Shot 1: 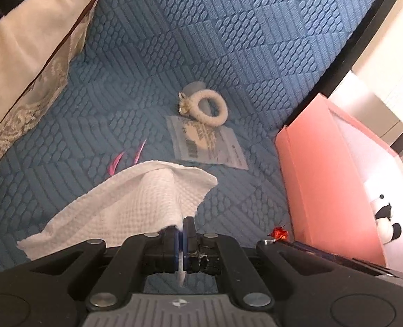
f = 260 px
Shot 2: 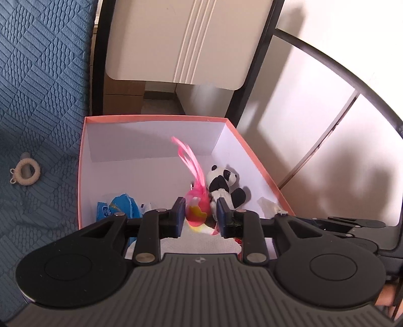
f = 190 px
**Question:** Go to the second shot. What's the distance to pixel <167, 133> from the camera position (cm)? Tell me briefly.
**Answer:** In camera coordinates, pixel <167, 133> has a depth of 39 centimetres.

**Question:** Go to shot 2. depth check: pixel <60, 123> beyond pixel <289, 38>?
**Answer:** no

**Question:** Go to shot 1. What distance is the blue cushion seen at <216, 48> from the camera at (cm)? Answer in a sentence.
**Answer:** Relative to the camera, the blue cushion seen at <216, 48> sits at a depth of 37 centimetres.

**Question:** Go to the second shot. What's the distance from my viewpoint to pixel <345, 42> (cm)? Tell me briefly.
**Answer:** Pixel <345, 42> sits 26 centimetres from the camera.

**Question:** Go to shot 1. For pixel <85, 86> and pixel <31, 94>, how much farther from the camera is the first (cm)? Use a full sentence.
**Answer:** The distance from the camera to pixel <85, 86> minus the distance to pixel <31, 94> comes out to 10 centimetres.

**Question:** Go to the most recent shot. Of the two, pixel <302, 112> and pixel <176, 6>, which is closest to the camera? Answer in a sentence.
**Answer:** Comparing how far pixel <302, 112> and pixel <176, 6> are from the camera, the nearer is pixel <176, 6>.

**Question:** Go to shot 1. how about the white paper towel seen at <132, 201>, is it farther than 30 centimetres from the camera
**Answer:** no

